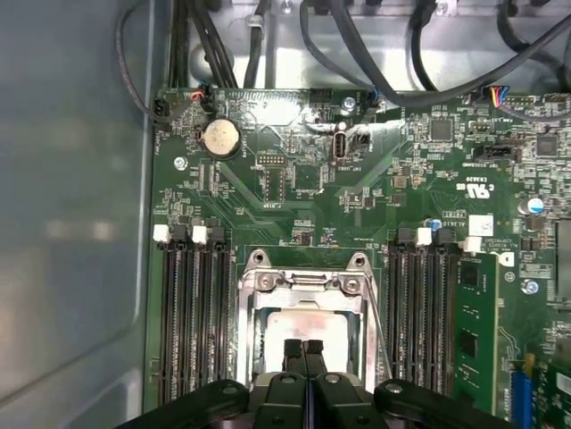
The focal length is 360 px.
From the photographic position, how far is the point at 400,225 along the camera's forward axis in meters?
0.194

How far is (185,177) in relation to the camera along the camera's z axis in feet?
0.659

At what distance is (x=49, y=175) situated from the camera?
0.122 metres

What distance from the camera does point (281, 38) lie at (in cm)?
21.6

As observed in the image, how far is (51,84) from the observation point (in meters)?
0.120

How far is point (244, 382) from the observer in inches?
7.50

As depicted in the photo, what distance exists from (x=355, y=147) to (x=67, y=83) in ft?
0.448

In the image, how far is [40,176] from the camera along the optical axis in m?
0.117

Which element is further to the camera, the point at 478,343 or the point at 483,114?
the point at 483,114

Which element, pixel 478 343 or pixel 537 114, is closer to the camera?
pixel 478 343

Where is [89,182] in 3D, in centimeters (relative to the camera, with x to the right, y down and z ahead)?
(-8.1, -1.5, 14.6)

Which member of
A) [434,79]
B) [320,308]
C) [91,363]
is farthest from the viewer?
[434,79]

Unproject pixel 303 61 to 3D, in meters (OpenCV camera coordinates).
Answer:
(0.012, -0.096, 0.215)

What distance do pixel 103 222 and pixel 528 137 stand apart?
0.737ft

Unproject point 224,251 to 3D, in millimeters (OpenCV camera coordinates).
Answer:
(-33, 18, 196)

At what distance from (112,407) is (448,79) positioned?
25.6 cm

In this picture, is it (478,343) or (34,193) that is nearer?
(34,193)

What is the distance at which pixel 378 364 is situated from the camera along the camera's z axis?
0.190 meters

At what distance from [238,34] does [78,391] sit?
0.686ft

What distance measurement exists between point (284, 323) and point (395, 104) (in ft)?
0.423

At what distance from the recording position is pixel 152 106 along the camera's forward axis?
0.647 feet

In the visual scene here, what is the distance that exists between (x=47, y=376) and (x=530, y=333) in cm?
22.7

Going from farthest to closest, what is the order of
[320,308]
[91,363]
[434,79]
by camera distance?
[434,79]
[320,308]
[91,363]
